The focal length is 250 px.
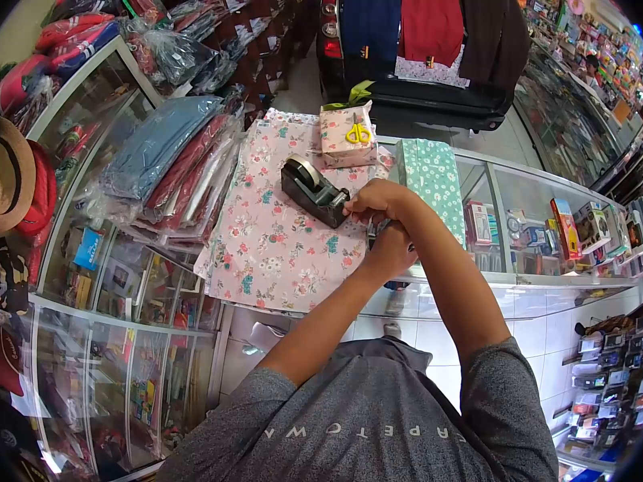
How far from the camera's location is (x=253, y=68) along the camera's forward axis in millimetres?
1484

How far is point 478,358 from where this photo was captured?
24.5 cm

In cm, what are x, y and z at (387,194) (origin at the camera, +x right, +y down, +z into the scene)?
(10.7, -7.5, 38.8)

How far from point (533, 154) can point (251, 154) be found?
2945 millimetres

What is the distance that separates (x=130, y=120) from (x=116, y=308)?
74.0 cm

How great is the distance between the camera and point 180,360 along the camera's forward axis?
1.244 m

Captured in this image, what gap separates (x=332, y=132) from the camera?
1.760 feet

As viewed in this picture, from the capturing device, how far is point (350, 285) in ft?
1.402

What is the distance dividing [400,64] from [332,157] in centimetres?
113.4

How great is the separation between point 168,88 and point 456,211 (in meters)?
1.075

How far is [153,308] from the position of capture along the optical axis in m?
0.941

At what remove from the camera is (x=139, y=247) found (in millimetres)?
801

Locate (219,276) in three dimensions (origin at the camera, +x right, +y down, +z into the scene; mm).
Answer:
(-217, 77, 492)

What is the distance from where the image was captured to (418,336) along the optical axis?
4.445ft

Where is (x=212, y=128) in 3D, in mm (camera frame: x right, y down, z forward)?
(-252, -260, 489)

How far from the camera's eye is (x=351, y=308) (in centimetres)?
42.0

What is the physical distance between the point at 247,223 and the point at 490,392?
1.742 ft

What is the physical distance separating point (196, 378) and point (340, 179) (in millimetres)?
1386
